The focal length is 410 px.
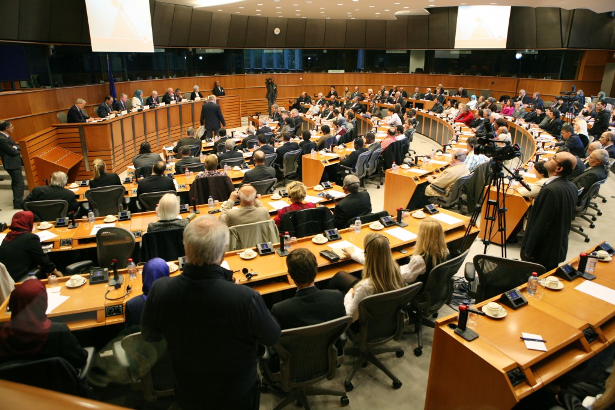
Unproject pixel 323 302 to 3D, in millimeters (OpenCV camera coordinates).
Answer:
(111, 681, 2830)

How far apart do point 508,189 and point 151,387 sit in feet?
17.5

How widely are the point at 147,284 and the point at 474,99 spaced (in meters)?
14.6

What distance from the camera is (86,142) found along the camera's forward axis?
9.08 m

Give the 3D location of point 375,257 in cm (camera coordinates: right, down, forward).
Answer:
(53, 41, 318)

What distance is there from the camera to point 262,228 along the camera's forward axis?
4434 millimetres

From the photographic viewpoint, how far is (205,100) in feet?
49.7

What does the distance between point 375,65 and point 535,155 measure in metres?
15.1

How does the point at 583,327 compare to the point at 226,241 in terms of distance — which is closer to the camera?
the point at 226,241

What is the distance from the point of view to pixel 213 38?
55.0 ft

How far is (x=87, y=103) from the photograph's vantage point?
37.7 ft

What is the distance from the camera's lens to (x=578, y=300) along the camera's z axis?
3221 mm

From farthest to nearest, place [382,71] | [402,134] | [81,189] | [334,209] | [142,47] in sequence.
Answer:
[382,71] > [142,47] > [402,134] > [81,189] > [334,209]

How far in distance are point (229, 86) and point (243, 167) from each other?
38.6 ft

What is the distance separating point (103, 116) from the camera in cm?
1027

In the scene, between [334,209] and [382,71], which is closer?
[334,209]

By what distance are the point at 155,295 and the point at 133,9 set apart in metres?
11.6

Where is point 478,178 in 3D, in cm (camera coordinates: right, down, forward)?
(277, -43, 657)

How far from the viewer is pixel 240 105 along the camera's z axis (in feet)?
58.5

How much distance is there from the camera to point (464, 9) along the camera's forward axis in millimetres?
16359

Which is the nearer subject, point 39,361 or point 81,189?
point 39,361

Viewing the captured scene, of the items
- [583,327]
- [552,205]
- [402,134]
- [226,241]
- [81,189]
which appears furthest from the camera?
[402,134]

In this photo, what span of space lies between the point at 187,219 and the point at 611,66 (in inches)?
775
